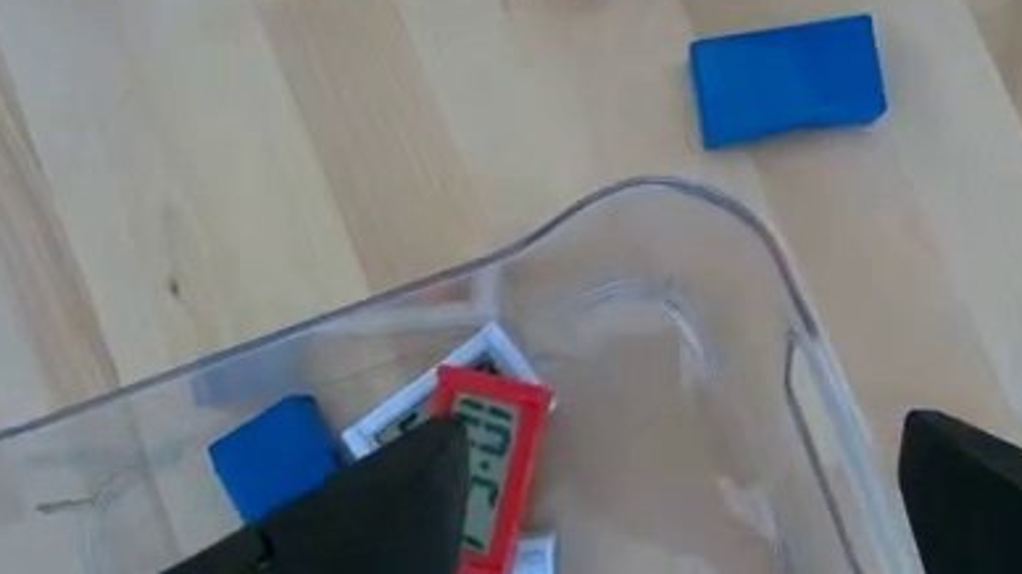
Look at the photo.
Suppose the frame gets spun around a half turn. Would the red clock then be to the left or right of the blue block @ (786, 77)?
right
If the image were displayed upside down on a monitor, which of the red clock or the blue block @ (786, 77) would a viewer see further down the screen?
the blue block
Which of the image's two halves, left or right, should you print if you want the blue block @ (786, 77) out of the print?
left
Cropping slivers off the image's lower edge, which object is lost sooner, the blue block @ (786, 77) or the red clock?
the red clock
